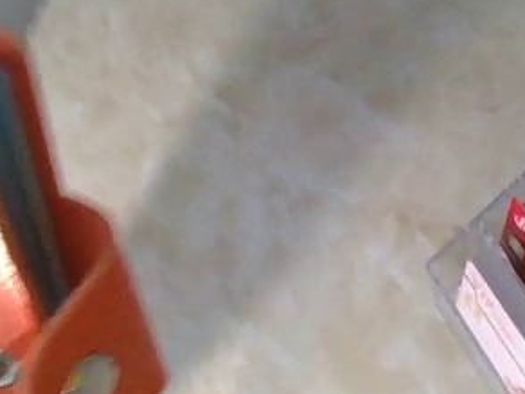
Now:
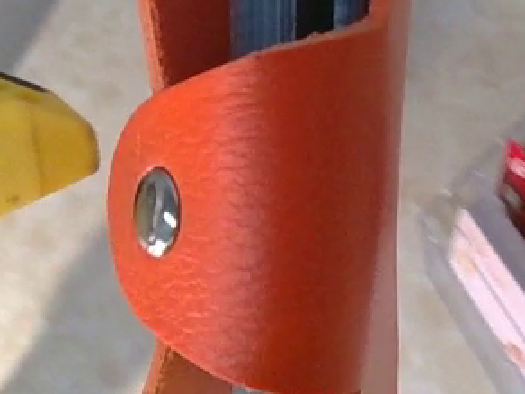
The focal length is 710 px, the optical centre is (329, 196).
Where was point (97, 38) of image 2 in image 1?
[89, 44]
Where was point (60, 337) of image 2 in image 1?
hidden
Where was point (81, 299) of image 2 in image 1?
hidden
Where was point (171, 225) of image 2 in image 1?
moved
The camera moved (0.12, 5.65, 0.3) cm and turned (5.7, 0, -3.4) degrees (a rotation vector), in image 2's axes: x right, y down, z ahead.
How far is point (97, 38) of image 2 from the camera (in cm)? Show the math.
Match in image 1: (89, 44)
Lens distortion: small
Corrected for the turn = (89, 44) rotated by (-5.7, 0, 3.4) degrees = (100, 103)
Shift in y = 103 - 38 = 65 px
Pixels from centre = 103 - 196 = -93 px
Depth = (focal length * move down - pixels from centre * move ahead) / shift = (710 * 5.65 - (-93) * 0.3) / 65 = (4011.5 - (-27.9)) / 65 = 4039.4 / 65 = 62.1 cm
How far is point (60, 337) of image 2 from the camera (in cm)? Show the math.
Match in image 1: hidden, so can't triangulate
Depth: about 48.6 cm
